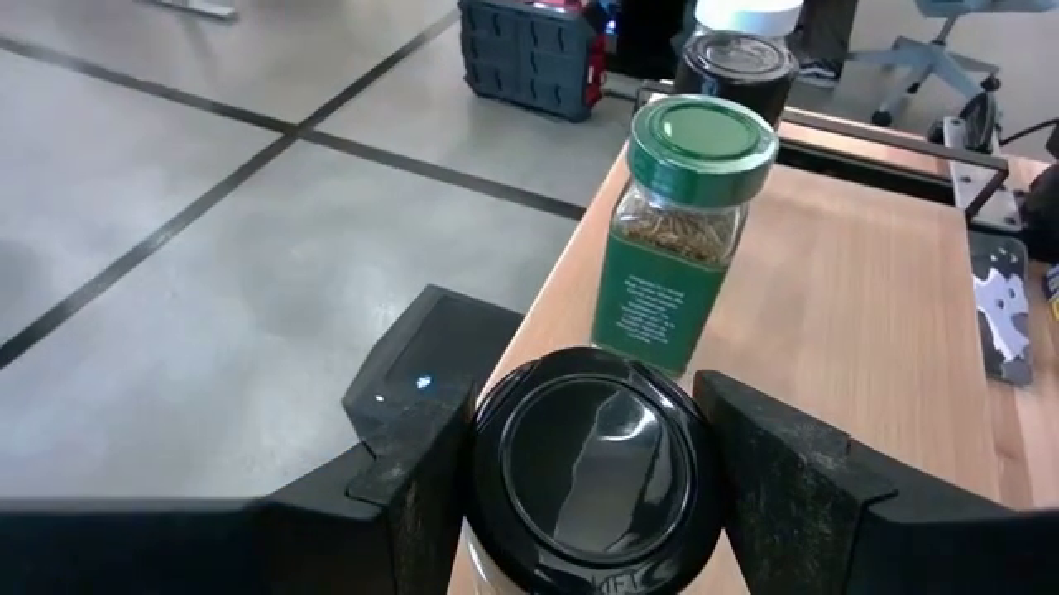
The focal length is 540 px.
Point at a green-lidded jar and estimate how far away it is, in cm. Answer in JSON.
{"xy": [704, 142], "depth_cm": 16.0}
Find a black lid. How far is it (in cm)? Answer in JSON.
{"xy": [593, 506], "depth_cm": 8.7}
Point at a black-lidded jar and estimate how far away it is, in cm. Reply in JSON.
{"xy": [737, 66], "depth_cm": 19.3}
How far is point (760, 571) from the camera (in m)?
0.078
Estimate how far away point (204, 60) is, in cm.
216.1
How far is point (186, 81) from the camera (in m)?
2.054
